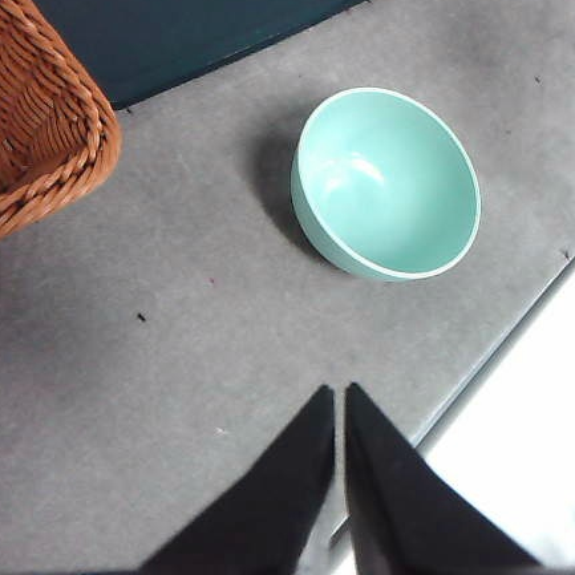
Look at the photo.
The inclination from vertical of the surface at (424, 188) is 43 degrees.
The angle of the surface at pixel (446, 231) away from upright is 30 degrees.
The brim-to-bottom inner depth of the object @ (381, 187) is 2.0 in.
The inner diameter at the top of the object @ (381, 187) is 4.5 in.
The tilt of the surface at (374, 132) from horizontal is 68 degrees.
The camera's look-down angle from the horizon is 64 degrees.
